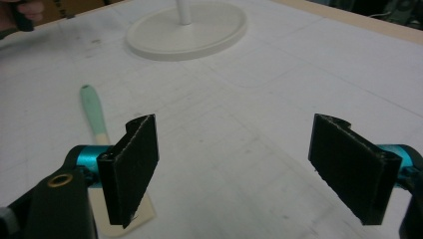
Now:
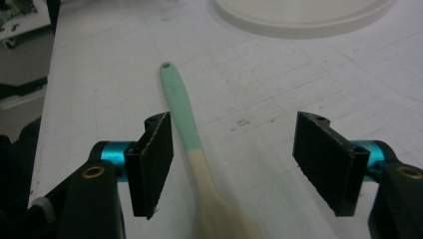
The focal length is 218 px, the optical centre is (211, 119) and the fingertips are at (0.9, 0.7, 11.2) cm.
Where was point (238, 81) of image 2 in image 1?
[138, 90]
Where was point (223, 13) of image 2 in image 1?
[133, 49]
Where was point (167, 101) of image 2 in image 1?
[84, 109]
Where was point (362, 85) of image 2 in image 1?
[215, 82]
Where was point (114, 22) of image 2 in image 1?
[44, 62]
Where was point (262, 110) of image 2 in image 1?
[151, 105]
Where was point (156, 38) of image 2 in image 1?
[79, 70]
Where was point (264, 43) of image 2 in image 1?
[160, 65]
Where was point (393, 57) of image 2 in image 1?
[237, 65]
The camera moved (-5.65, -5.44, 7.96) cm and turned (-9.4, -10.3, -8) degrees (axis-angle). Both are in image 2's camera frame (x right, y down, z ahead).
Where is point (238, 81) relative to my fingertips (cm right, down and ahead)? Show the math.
Match in image 1: (138, 90)
Lens distortion: small
Without the rotation = (138, 90) rotated by (9.4, 10.3, 8) degrees = (185, 47)
Disparity in x = 185 − 238 = -53 px
Pixels from centre = 185 − 211 = -26 px
Depth = (focal length × move right − pixels from centre × move ahead) / disparity = (218 × (-5.65) − (-26) × 7.96) / (-53) = (-1231.7 − (-206.96)) / (-53) = -1024.74 / (-53) = 19.3 cm
Right of the camera = (x − centre x) × depth / focal length = (238 − 211) × 19.3 / 218 = 2.4 cm
Down from the camera = (y − centre y) × depth / focal length = (81 − 119) × 19.3 / 218 = -3.4 cm
Offset = (right, down, depth) − fingertips = (2.4, -3.4, 19.3) − (0.9, 0.7, 11.2) = (1.5, -4.1, 8.1) cm
If I closed now, would that point be between the fingertips? no
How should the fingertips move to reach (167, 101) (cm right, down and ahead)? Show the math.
Match in image 1: (84, 109)
Lens distortion: small
Without the rotation = (84, 109) rotated by (9.4, 10.3, 8) degrees = (134, 61)
Disparity in y = 61 − 101 = -40 px
Pixels from centre = 61 − 119 = -58 px
Depth = (focal length × move down − pixels from centre × move ahead) / disparity = (218 × (-5.44) − (-58) × 7.96) / (-40) = (-1185.92 − (-461.68)) / (-40) = -724.24 / (-40) = 18.1 cm
Right of the camera = (x − centre x) × depth / focal length = (167 − 211) × 18.1 / 218 = -3.7 cm
Down from the camera = (y − centre y) × depth / focal length = (101 − 119) × 18.1 / 218 = -1.5 cm
Offset = (right, down, depth) − fingertips = (-3.7, -1.5, 18.1) − (0.9, 0.7, 11.2) = (-4.6, -2.2, 6.9) cm
If I closed now, would that point be between the fingertips? no
